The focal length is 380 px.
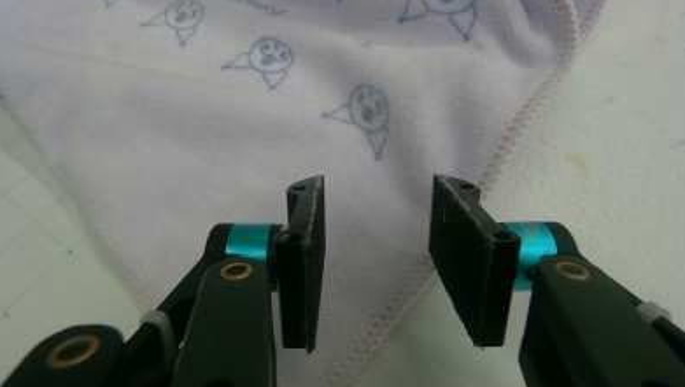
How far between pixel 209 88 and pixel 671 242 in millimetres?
161

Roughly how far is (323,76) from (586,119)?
97 mm

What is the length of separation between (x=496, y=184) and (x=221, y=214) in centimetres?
8.3

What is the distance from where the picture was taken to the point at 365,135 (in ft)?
0.400

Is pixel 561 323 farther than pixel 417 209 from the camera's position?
No

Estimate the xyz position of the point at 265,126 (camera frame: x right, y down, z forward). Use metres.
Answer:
(-0.026, -0.022, 0.128)

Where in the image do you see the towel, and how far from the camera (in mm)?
[232, 116], 131 mm

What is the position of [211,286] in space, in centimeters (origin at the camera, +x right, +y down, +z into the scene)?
(-2.3, 1.6, 6.5)

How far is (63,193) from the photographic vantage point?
133mm

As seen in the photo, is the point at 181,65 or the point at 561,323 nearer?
the point at 561,323

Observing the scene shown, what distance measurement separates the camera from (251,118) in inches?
5.13

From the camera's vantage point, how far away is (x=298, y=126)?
12.7 centimetres

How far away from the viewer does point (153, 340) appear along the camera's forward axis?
62 mm

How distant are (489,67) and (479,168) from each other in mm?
39

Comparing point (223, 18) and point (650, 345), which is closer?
point (650, 345)

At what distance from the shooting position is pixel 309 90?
135 millimetres

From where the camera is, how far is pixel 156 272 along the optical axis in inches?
4.33

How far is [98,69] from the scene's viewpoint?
14.7 centimetres
